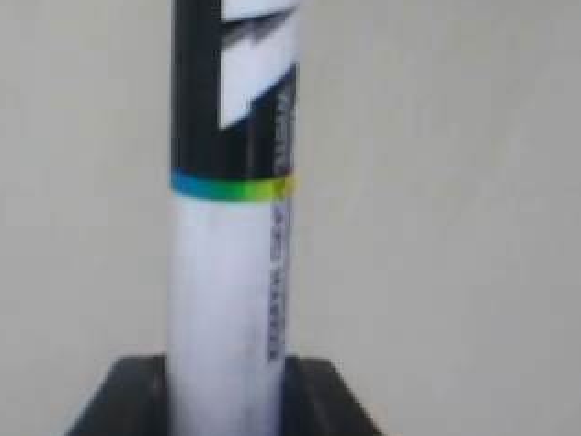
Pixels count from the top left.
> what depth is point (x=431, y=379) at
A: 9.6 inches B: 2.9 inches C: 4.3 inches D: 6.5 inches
A
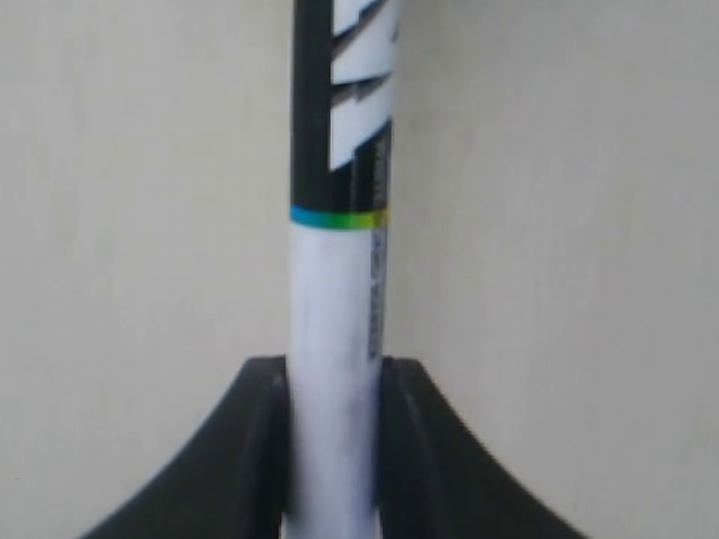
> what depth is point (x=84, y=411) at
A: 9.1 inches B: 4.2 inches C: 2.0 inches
A
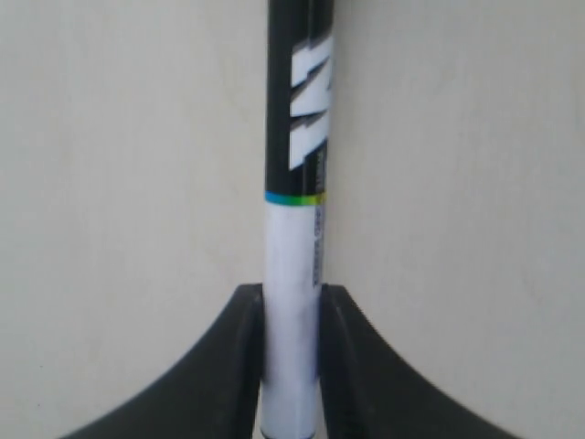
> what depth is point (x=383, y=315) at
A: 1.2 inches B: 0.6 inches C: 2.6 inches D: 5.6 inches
D
